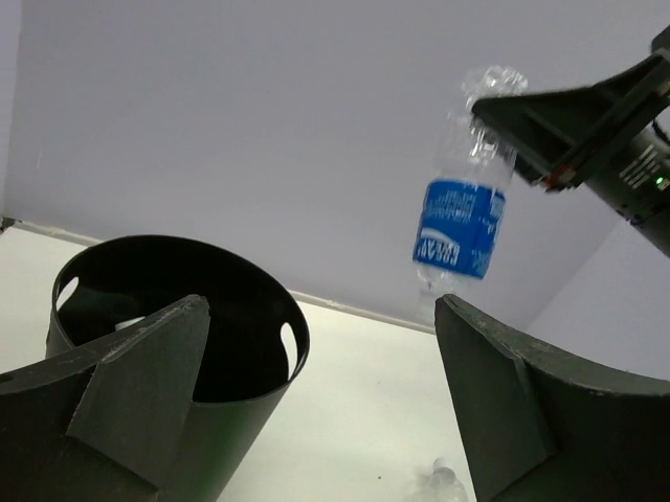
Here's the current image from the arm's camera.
Checking the spot at pixel (x=75, y=310) against the spot at pixel (x=619, y=67), the one with less depth is the spot at pixel (x=75, y=310).
The segment joining the spot at pixel (x=42, y=338) and the spot at pixel (x=213, y=349) has a length of 26 centimetres.
The spot at pixel (x=213, y=349) has a depth from the camera of 43 centimetres.
The estimated depth of the spot at pixel (x=42, y=338) from the camera is 52 centimetres.
The depth of the spot at pixel (x=644, y=55) is 74 centimetres.
In this image, the depth of the spot at pixel (x=574, y=145) is roughly 28 centimetres.
From where the picture was taken, the spot at pixel (x=369, y=74) is about 67 centimetres away.
